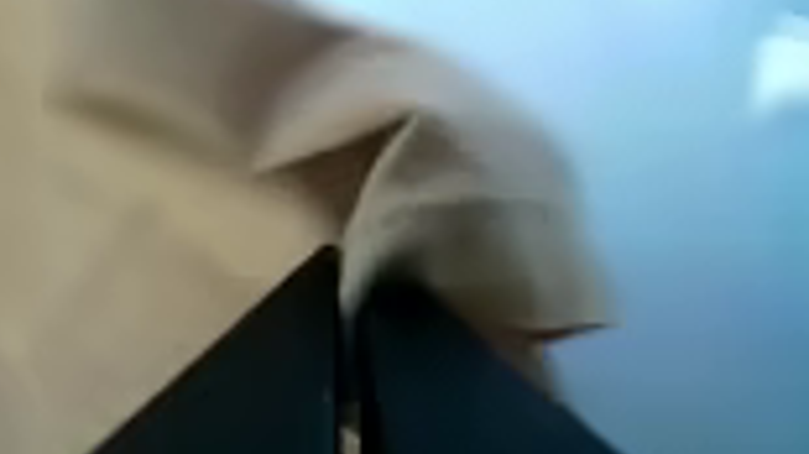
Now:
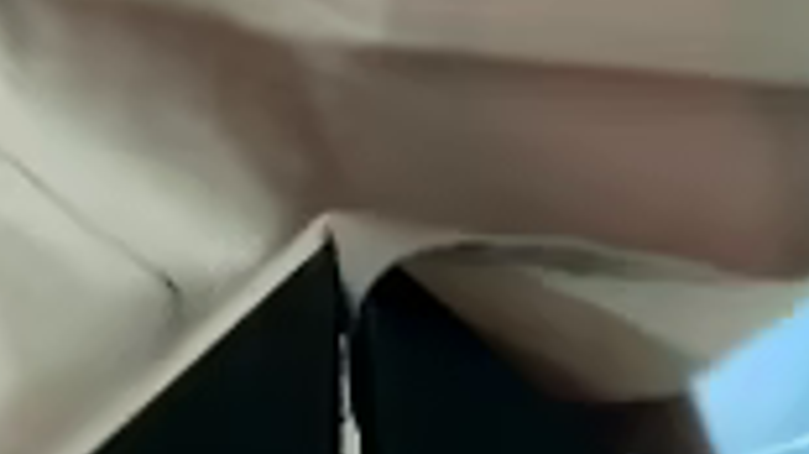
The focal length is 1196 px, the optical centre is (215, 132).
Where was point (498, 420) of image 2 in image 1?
on the gripper
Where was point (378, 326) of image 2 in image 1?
on the gripper
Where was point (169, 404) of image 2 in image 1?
on the gripper
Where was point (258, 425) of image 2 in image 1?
on the gripper
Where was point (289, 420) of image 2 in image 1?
on the gripper
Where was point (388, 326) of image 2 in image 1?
on the gripper
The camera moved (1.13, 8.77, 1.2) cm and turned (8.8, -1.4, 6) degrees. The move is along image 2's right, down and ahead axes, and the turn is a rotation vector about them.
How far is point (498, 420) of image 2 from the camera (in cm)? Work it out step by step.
In image 1: it moves with the camera, so can't triangulate
Estimated depth ≈ 11.3 cm
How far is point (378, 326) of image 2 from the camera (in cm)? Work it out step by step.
In image 1: it moves with the camera, so can't triangulate
Estimated depth ≈ 13.7 cm
